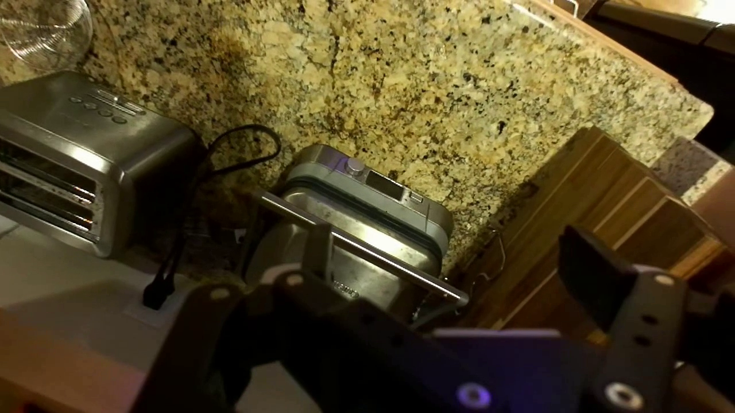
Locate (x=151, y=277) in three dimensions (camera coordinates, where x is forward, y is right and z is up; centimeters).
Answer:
(75.4, -39.1, -12.6)

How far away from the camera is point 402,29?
1.980ft

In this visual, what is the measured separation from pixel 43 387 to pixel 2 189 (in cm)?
50.8

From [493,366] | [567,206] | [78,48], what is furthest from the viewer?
[78,48]

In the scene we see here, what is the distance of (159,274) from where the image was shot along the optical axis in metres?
0.70

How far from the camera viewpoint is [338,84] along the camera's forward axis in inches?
25.77

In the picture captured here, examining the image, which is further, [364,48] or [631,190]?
[364,48]

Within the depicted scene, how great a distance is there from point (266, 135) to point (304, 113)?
80 mm

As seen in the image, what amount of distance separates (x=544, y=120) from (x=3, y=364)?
26.11 inches

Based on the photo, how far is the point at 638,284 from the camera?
116 millimetres

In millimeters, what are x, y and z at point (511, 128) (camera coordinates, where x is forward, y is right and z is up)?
(649, 218, 121)

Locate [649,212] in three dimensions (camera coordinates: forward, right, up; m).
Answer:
(0.428, 0.283, -0.005)

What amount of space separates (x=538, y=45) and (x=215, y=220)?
24.68 inches

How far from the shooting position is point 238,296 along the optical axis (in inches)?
4.28

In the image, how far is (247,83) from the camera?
2.211 feet

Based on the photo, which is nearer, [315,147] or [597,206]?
[597,206]

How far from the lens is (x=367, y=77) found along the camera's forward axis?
0.64 metres

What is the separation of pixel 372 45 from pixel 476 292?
1.382 feet

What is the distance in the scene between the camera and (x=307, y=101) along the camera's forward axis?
2.212 ft

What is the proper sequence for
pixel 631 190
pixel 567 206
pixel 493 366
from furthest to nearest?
pixel 567 206
pixel 631 190
pixel 493 366

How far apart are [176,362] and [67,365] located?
0.29 metres

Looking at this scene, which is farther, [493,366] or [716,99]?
[716,99]

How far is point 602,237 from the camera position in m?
0.47
